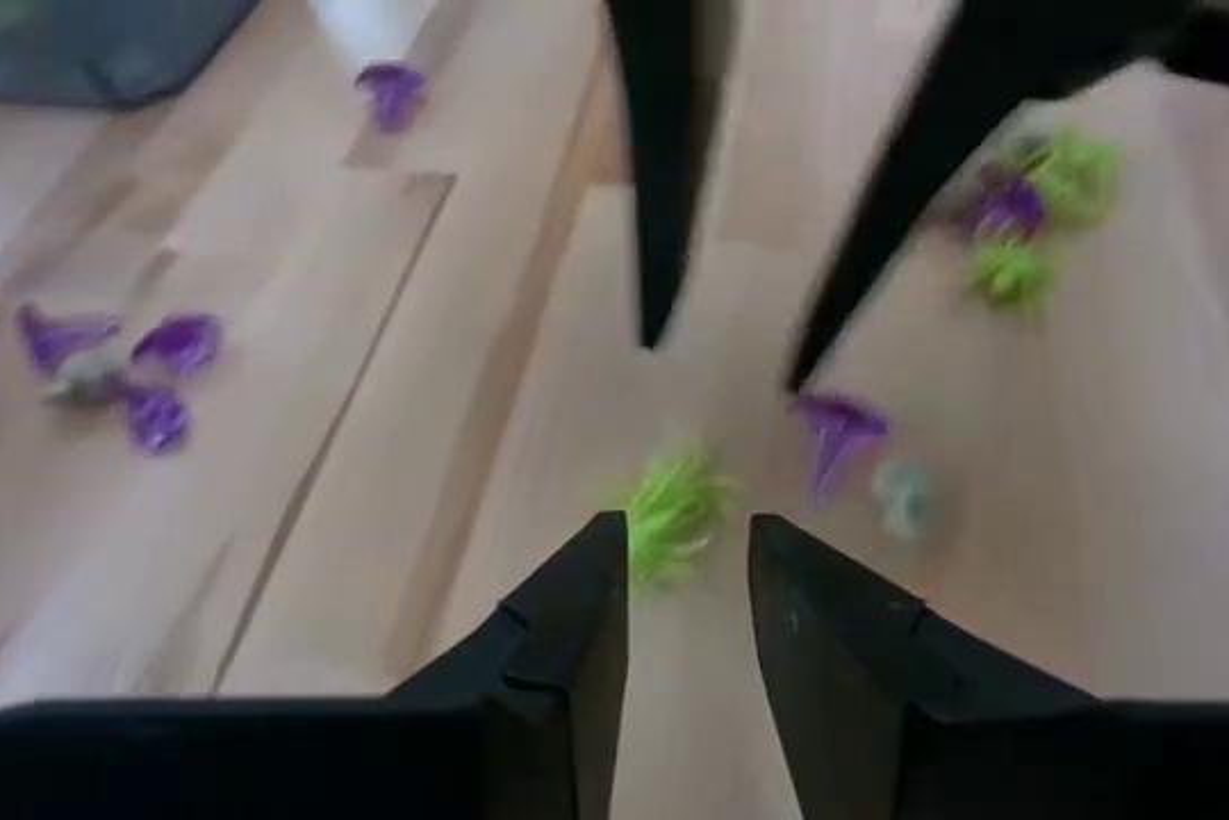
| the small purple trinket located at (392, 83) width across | 2.4 centimeters |
